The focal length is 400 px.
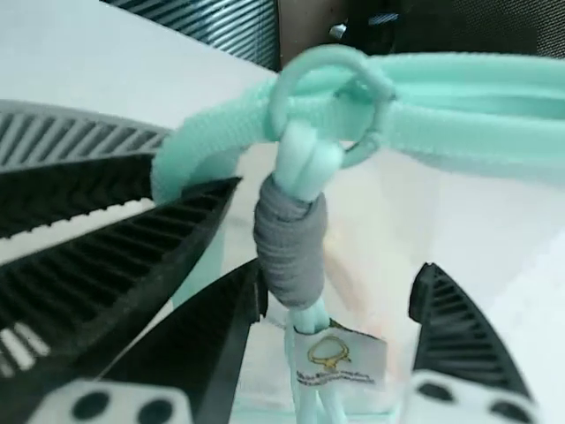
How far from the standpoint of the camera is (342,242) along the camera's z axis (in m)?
0.345

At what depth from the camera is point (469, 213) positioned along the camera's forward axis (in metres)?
0.383

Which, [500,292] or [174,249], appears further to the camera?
[500,292]

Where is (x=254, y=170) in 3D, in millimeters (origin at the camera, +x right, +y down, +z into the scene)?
(-37, -40, 389)

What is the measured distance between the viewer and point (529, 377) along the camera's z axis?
0.284 metres

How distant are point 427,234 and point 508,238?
3.01 inches

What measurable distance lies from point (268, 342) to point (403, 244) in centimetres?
15.0

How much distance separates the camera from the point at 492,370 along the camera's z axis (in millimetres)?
81

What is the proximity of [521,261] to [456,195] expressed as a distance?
84 millimetres

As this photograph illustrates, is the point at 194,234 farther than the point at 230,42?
No

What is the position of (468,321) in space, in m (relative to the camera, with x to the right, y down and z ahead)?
(0.044, 0.027, 0.100)

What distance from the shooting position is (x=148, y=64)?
0.485m

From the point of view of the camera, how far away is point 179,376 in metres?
0.084

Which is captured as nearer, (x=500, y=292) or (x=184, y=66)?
(x=500, y=292)

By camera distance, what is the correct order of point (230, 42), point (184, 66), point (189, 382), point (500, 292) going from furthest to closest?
point (230, 42) → point (184, 66) → point (500, 292) → point (189, 382)

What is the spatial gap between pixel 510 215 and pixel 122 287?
39.0 centimetres

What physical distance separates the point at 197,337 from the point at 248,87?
422 millimetres

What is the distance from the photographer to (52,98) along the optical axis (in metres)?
0.422

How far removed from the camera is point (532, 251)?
1.186ft

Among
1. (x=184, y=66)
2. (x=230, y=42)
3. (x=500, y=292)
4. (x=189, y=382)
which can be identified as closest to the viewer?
(x=189, y=382)

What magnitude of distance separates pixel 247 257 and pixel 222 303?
8.30 inches

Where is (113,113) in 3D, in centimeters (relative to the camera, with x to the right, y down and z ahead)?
(-18.6, -10.3, 41.6)

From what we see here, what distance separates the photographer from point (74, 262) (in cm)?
9.3
